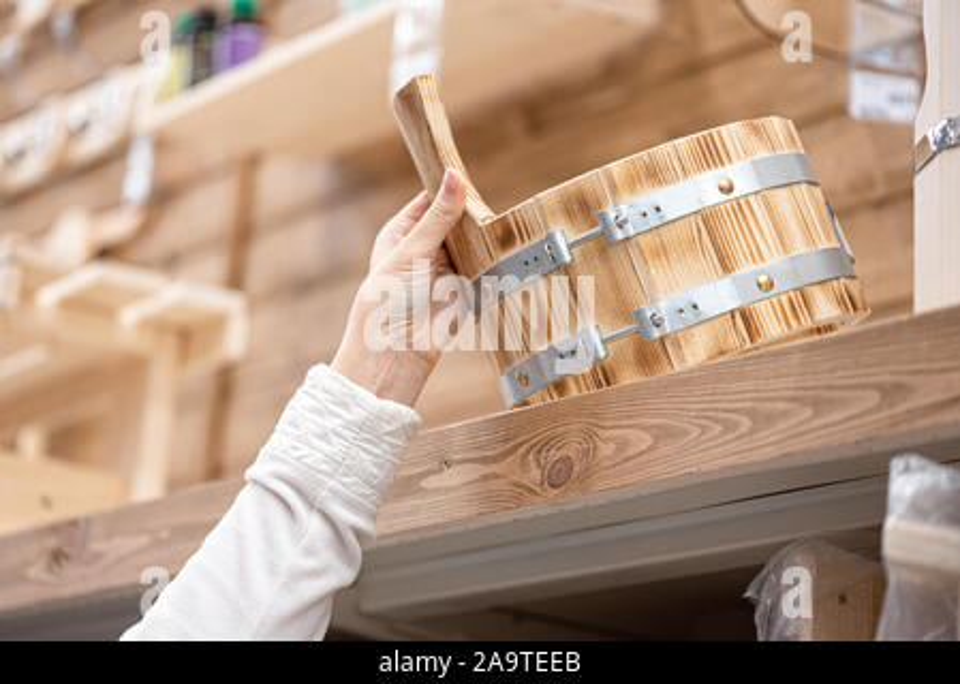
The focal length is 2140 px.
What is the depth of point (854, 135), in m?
2.010
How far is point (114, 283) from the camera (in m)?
2.417
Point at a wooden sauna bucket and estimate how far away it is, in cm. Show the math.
Position in the image: (651, 253)
Endpoints: (450, 244), (852, 261)
Span in pixels = sqrt((852 - 450)^2 + (261 - 244)^2) = 402 px
Real span ≈ 27.0 cm
Distance = focal length * real span / span in pixels = 2140 * 27.0 / 402 = 143.7 cm
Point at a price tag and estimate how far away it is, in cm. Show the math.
Position in the image: (884, 97)
Endpoints: (852, 90), (918, 103)
Span in pixels = sqrt((918 - 852)^2 + (103 - 90)^2) = 67 px
Real span ≈ 6.1 cm
Distance = focal length * real span / span in pixels = 2140 * 6.1 / 67 = 194.8 cm
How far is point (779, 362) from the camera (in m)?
1.375
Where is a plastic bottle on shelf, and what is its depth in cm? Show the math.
Position in the image: (178, 58)
Endpoints: (167, 99), (189, 13)
Span in pixels = sqrt((189 - 167)^2 + (99 - 13)^2) = 89 px
Real span ≈ 10.9 cm
Distance = focal length * real span / span in pixels = 2140 * 10.9 / 89 = 262.1 cm
